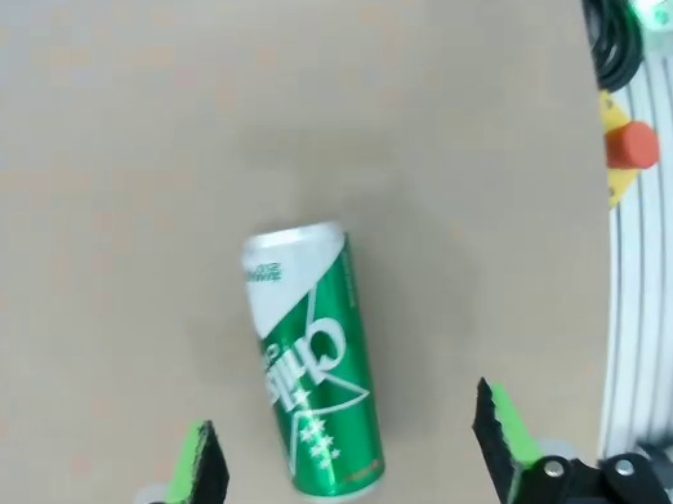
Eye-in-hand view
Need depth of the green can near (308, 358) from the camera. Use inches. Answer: 7.9 inches
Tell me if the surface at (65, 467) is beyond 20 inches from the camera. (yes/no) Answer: No
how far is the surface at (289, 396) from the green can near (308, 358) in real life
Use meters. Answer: 0.021 meters
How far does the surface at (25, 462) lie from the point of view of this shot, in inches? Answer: 9.9 inches
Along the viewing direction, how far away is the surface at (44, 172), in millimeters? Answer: 246 millimeters
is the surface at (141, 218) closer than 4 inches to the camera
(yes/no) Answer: No
